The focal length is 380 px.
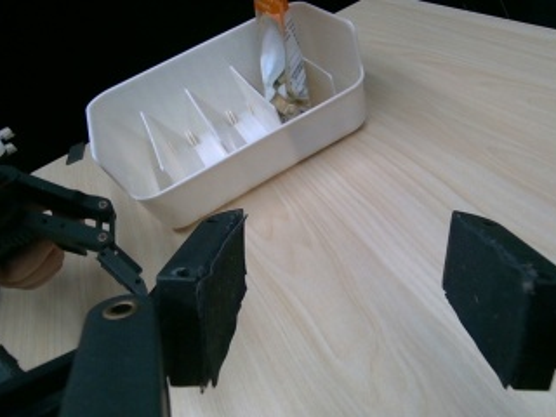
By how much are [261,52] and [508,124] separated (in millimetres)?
244

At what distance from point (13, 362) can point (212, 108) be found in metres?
0.293

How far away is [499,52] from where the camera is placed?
373mm

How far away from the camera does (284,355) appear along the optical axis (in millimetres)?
232

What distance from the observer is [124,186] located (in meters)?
0.307

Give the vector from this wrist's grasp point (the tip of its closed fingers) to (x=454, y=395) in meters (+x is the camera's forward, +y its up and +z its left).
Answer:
(0.072, -0.088, -0.071)

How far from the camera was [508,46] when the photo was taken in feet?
1.236

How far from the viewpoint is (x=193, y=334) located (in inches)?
2.78

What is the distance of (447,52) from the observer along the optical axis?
40.6 cm

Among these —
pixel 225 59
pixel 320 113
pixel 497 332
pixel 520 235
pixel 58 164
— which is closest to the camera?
pixel 497 332

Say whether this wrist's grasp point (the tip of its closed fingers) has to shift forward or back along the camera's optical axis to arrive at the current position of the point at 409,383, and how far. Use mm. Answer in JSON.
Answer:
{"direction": "forward", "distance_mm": 84}

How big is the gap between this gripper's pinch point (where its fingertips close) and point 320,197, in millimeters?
206

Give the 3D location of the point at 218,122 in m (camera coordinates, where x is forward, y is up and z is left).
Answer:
(0.432, 0.097, 0.066)

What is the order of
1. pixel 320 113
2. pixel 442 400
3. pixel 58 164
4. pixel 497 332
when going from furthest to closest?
pixel 58 164 > pixel 320 113 > pixel 442 400 > pixel 497 332

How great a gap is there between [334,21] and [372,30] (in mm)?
203

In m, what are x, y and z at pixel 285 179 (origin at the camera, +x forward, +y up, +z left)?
(0.347, 0.026, -0.008)

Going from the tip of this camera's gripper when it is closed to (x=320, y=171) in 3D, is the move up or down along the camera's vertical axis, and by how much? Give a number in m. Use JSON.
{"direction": "up", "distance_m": 0.040}

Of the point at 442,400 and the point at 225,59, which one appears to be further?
the point at 225,59

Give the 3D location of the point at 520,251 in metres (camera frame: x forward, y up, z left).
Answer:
(0.072, -0.009, -0.049)

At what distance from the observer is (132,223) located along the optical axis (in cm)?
38.0

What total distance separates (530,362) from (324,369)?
164 millimetres

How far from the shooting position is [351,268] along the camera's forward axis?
25.7 cm

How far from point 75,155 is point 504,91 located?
1.714 feet

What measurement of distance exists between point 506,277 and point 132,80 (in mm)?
387

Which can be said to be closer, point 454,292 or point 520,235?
point 454,292

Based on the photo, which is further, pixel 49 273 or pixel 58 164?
pixel 58 164

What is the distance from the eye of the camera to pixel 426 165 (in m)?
0.298
